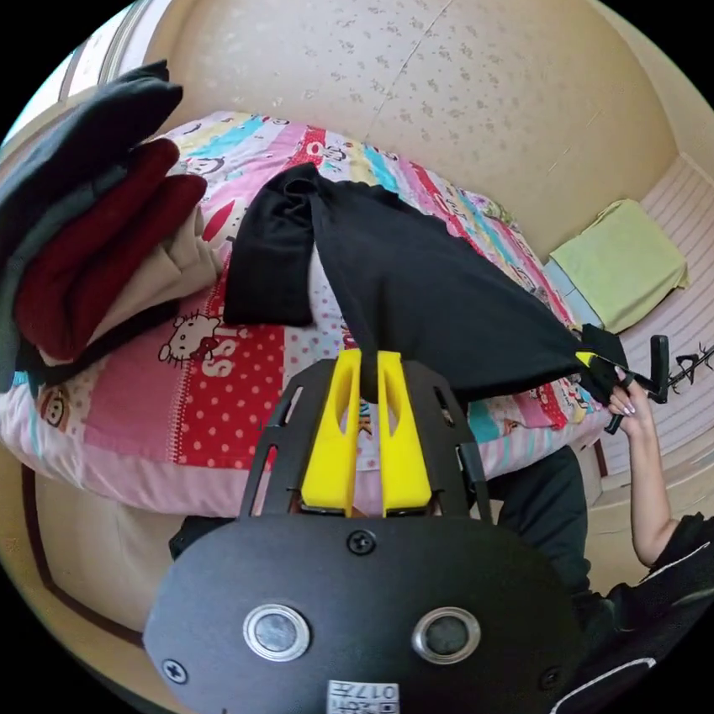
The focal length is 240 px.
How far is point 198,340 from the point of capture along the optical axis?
0.916ft

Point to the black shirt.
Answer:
(420, 292)

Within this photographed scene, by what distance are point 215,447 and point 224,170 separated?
2.431 feet

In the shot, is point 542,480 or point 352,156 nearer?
point 542,480

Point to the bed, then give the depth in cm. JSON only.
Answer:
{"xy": [218, 418], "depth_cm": 24.0}

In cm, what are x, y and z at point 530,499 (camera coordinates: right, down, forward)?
(46.8, 39.3, 47.2)

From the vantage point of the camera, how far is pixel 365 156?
98.8cm

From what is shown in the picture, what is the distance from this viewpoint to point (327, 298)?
0.383 metres

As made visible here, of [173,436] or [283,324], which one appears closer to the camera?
[173,436]

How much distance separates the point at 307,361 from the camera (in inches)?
12.36

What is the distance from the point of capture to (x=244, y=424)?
0.248 meters

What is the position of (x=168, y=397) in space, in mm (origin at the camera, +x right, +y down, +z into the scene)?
(-222, 47, 228)

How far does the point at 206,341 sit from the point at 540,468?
808 mm

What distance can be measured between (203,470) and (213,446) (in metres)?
0.030

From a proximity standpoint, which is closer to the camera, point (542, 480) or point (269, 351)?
point (269, 351)

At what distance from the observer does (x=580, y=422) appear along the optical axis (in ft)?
1.797

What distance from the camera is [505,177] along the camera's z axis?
1.296 metres

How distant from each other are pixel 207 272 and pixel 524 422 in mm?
650

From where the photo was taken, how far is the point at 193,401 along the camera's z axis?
238 mm
